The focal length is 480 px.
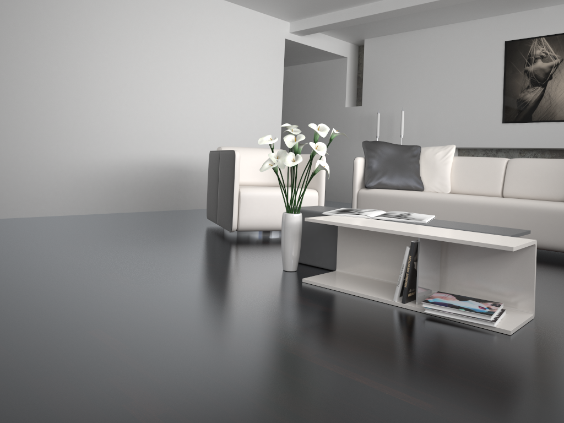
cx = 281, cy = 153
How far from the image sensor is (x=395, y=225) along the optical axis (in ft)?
7.31

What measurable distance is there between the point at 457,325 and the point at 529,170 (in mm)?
2599

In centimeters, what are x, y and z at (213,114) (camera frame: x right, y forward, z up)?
(-81, 575, 46)

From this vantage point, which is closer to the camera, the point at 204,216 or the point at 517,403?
the point at 517,403

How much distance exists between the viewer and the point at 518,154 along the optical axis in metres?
6.01

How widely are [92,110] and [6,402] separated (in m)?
3.90

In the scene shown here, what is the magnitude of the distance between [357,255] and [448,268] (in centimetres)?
48

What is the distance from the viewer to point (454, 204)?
3744 mm

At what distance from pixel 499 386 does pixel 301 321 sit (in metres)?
0.70

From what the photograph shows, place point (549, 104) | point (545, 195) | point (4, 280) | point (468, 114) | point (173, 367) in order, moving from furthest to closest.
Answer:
point (468, 114) > point (549, 104) > point (545, 195) > point (4, 280) > point (173, 367)

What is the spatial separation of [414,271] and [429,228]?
0.79 feet

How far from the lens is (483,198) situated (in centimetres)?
364

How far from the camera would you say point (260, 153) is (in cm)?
432

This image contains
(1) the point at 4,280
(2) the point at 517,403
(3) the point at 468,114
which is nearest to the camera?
(2) the point at 517,403

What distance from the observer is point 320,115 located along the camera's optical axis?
312 inches

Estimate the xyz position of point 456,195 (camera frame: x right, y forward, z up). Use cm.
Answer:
(136, 380, -33)

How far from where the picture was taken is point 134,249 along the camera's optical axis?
304cm

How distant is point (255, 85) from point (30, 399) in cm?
527

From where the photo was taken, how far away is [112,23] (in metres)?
4.83

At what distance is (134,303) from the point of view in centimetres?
192

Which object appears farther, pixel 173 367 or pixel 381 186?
pixel 381 186

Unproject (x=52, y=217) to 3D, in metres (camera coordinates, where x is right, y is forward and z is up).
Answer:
(-2.06, 4.35, -0.58)
